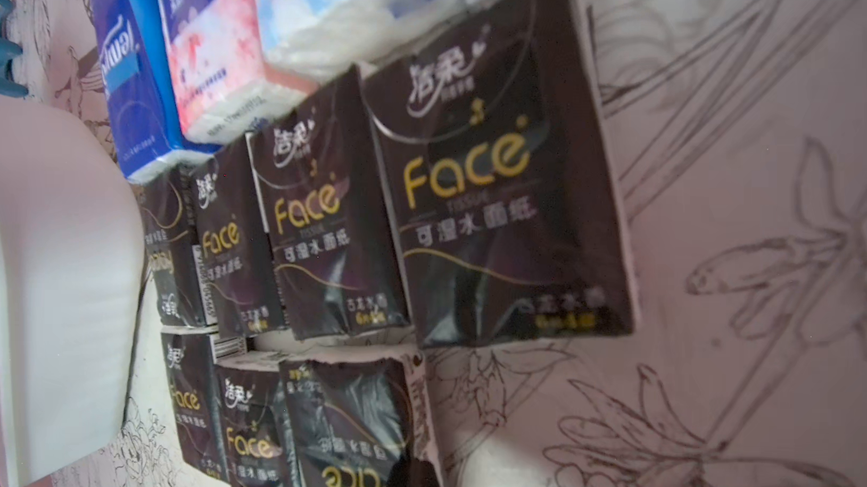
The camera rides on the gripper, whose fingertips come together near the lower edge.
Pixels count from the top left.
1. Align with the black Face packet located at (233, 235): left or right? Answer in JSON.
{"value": "left"}
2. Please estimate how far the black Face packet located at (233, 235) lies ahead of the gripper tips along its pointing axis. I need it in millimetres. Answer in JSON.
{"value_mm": 55}
